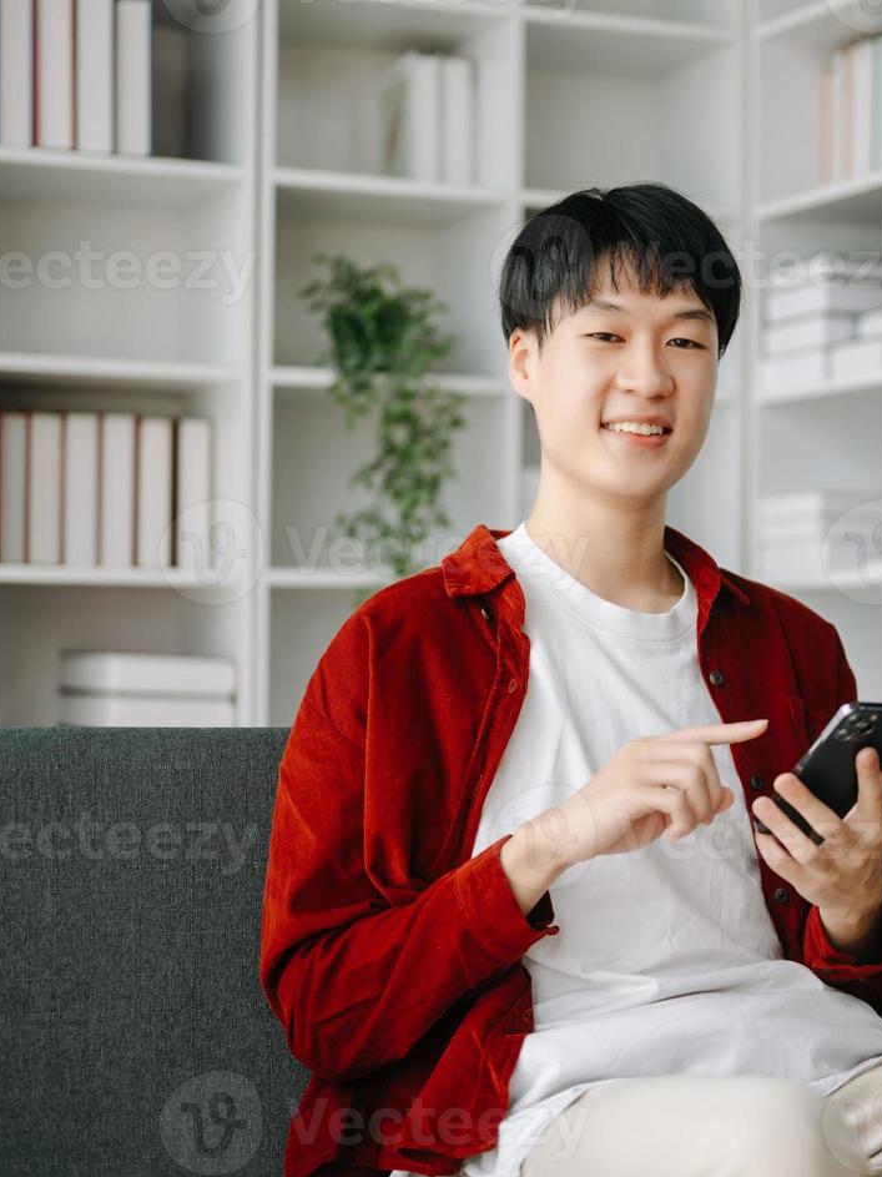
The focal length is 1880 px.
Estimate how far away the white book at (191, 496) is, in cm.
355.5
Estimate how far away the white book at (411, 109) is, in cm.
380.7
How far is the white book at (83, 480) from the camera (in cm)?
348.0
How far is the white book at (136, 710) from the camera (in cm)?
343.9
